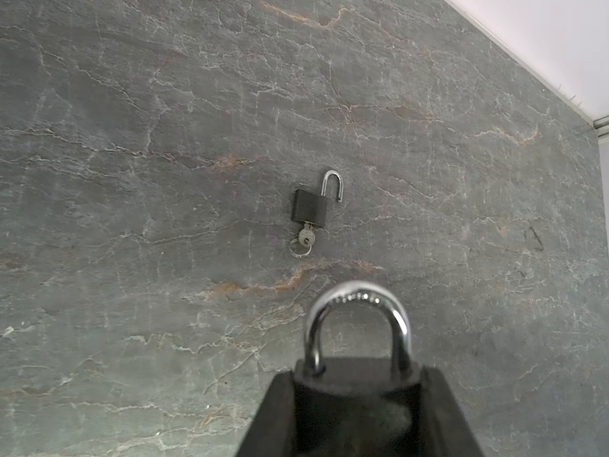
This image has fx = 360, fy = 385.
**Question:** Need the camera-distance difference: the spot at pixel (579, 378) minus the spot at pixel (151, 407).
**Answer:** 223 millimeters

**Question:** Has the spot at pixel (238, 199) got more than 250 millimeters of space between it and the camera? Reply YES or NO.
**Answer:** YES

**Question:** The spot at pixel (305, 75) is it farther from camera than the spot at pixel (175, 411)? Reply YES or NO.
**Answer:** YES

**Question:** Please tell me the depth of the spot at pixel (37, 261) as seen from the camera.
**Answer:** 265 millimeters

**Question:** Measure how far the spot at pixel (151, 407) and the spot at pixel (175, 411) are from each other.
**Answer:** 16 millimeters

